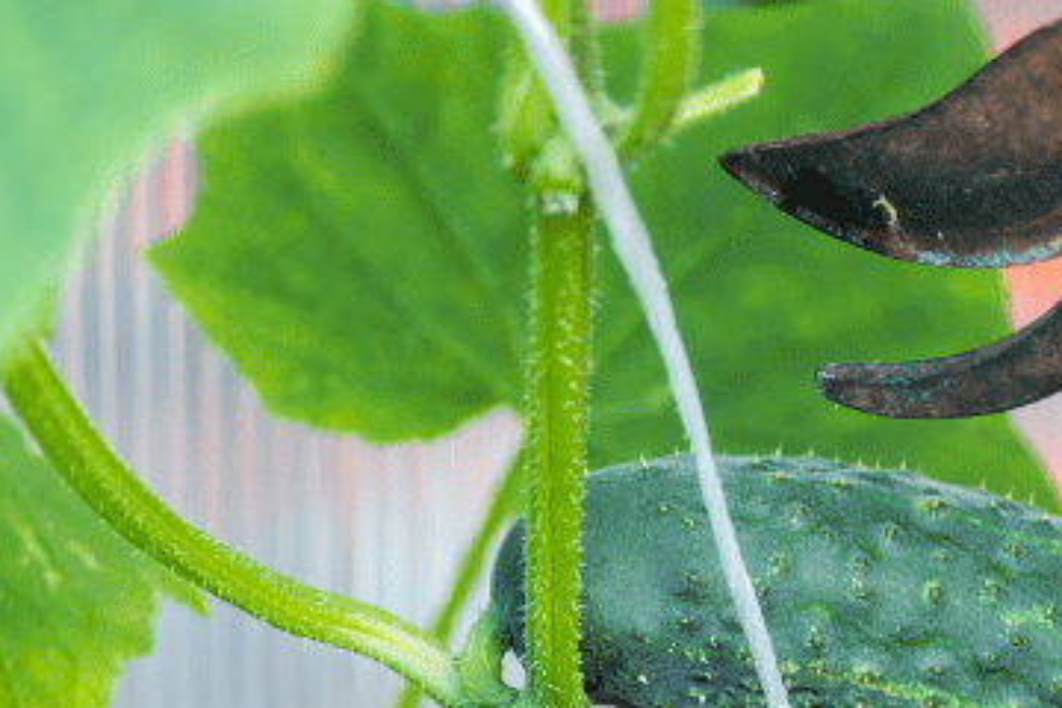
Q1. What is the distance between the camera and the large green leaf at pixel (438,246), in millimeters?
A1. 457

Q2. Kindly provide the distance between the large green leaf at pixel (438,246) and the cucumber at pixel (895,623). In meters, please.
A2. 0.119

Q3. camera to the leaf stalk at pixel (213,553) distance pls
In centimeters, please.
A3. 33.9

